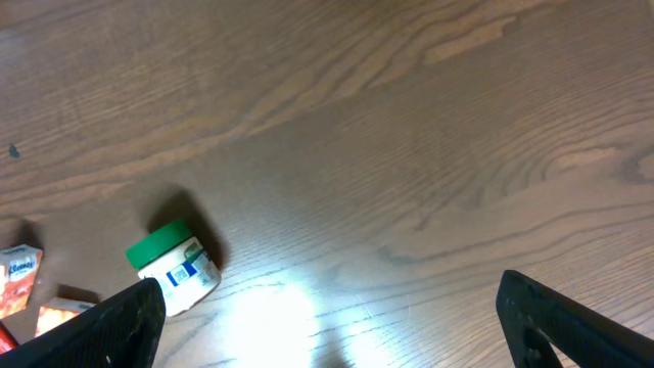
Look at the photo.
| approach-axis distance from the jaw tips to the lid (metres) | 0.208 |
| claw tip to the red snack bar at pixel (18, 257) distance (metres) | 0.431 |
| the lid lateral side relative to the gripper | left |
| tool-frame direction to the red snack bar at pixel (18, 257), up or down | down |
